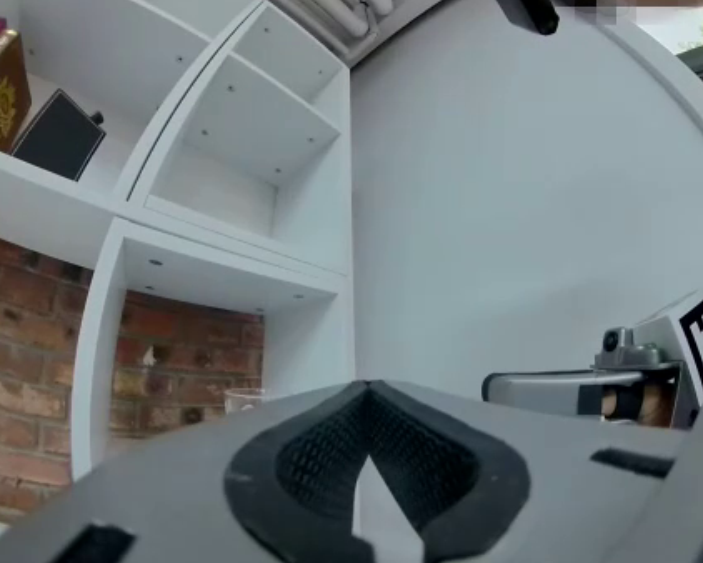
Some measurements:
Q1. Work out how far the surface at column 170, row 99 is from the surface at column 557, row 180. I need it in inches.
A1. It's about 29.6in.

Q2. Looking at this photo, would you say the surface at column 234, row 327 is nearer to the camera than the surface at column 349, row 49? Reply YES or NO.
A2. YES

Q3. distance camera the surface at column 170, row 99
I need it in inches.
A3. Roughly 8.5in from the viewpoint.

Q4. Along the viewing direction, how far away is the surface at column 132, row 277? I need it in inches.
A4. About 10.9in from the camera.

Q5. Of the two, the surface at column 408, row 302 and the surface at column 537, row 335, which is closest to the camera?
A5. The surface at column 537, row 335 is nearer.

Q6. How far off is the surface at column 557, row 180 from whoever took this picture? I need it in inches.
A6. Looks like 18.4in.

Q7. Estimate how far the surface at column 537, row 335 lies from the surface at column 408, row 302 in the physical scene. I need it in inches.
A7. Just about 13.1in.

